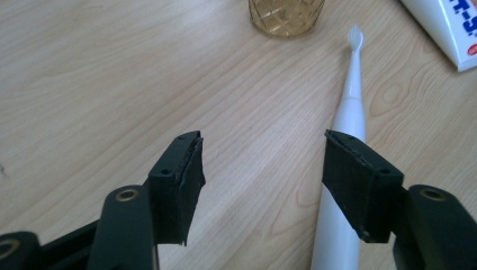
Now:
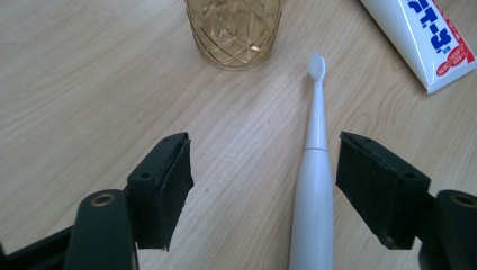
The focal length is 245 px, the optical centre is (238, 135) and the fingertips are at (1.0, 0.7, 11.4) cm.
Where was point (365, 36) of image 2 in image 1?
[399, 23]
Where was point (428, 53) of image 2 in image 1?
[459, 36]
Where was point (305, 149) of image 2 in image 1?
[342, 99]
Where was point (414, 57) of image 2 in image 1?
[446, 39]
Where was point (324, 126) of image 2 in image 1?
[360, 84]
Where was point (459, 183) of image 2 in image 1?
out of view
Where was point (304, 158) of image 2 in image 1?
[340, 107]
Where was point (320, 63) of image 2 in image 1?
[358, 35]
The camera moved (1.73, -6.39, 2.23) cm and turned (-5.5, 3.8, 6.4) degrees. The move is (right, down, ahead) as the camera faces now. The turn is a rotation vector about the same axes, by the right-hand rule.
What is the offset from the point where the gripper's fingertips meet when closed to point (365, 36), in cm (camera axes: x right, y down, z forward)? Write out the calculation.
Match in image 1: (399, 23)
Lens distortion: small
Without the rotation = (399, 23) rotated by (5.5, -3.8, -6.4) degrees = (370, -19)
Parallax in y = -19 - 36 = -55 px
Pixels from centre = -19 - 135 = -154 px
Depth = (focal length · move down - pixels from centre · move ahead) / parallax = (245 · (-6.39) - (-154) · 2.23) / (-55) = (-1565.55 - (-343.42)) / (-55) = -1222.13 / (-55) = 22.2 cm
Right of the camera = (x - centre x) · depth / focal length = (365 - 238) · 22.2 / 245 = 11.5 cm
Down from the camera = (y - centre y) · depth / focal length = (36 - 135) · 22.2 / 245 = -9.0 cm
From the fingertips = (right, down, depth) - fingertips = (11.5, -9.0, 22.2) - (1.0, 0.7, 11.4) = (10.5, -9.7, 10.8) cm
Between the fingers? no
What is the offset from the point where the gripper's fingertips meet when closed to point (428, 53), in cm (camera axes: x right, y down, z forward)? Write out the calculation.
Match in image 1: (459, 36)
Lens distortion: small
Without the rotation = (459, 36) rotated by (5.5, -3.8, -6.4) degrees = (427, -10)
Parallax in y = -10 - 53 = -63 px
Pixels from centre = -10 - 135 = -145 px
Depth = (focal length · move down - pixels from centre · move ahead) / parallax = (245 · (-6.39) - (-145) · 2.23) / (-63) = (-1565.55 - (-323.35)) / (-63) = -1242.2 / (-63) = 19.7 cm
Right of the camera ≈ 15.4 cm
Down from the camera ≈ -6.7 cm
From the fingertips = (right, down, depth) - fingertips = (15.4, -6.7, 19.7) - (1.0, 0.7, 11.4) = (14.4, -7.4, 8.3) cm
Between the fingers? no
